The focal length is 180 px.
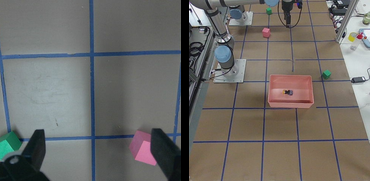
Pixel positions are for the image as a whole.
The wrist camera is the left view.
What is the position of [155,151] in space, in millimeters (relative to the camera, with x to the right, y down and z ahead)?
(50, 46, 136)

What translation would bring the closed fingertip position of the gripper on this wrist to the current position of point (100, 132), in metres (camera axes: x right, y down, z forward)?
(0.023, 0.083, 0.349)

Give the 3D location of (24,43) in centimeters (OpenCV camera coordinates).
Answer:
(-16.9, -11.9, 44.2)

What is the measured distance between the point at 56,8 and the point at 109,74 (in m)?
0.211

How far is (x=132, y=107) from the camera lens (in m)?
0.495

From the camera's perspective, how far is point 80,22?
43.8 cm

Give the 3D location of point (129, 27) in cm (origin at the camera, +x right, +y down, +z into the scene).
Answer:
(9.7, -15.9, 44.6)

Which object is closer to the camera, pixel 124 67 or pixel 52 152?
pixel 124 67

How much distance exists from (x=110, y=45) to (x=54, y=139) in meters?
0.305

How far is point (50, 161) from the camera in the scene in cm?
52.2

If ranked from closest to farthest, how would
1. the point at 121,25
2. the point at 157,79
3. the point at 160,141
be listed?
the point at 160,141
the point at 121,25
the point at 157,79

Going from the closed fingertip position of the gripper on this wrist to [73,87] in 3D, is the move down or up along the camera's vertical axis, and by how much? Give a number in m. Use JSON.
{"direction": "up", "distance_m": 0.047}

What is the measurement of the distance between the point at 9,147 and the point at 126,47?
40.2cm

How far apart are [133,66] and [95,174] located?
0.339 metres

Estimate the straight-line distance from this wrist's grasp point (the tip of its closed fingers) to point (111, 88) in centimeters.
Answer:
32.7

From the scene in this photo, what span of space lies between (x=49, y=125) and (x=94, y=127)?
4.93 inches

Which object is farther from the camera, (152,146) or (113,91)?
(113,91)

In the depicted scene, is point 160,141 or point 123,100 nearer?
point 160,141

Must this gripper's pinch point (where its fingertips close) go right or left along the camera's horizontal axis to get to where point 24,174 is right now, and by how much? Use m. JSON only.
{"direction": "left", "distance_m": 0.038}

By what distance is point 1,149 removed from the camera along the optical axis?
0.456 m

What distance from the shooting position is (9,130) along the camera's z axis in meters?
0.494

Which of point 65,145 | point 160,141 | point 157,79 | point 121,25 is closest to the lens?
point 160,141

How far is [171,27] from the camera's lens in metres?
0.451

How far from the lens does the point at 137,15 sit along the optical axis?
440 millimetres

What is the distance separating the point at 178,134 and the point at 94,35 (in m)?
0.373

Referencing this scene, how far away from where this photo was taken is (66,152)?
51.8cm

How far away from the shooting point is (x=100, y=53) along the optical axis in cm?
45.8
